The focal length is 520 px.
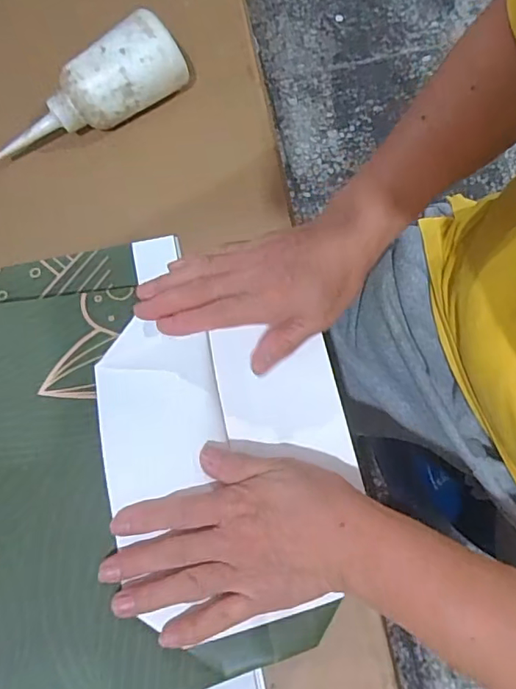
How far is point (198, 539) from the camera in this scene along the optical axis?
34.5cm

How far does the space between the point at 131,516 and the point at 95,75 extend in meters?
0.324

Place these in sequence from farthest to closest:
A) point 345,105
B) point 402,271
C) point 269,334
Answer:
1. point 345,105
2. point 402,271
3. point 269,334

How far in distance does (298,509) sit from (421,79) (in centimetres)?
126.1

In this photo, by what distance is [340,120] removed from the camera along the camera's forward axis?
122.6 centimetres

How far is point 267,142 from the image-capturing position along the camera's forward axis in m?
0.437

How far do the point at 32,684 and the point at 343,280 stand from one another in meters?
0.303

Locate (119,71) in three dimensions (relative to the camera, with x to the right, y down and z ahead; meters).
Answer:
(-0.106, -0.214, 0.403)

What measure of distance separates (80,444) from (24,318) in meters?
0.096

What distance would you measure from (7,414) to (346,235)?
0.255 metres

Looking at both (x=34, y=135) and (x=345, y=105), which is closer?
(x=34, y=135)

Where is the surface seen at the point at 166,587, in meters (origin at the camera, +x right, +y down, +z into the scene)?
(-0.054, 0.149, 0.342)

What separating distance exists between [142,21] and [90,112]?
8.2 centimetres

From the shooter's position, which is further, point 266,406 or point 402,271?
point 402,271

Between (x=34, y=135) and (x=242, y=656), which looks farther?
(x=34, y=135)

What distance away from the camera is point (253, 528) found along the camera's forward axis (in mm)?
335

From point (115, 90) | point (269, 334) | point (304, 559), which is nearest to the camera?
point (304, 559)

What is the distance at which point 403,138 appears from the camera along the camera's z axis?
0.336 meters

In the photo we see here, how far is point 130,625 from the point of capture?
0.343 m

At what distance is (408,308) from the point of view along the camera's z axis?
44.4 centimetres

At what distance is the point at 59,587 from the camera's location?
1.127ft

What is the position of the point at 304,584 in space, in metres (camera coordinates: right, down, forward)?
(0.031, 0.146, 0.331)

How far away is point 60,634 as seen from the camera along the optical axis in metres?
0.336
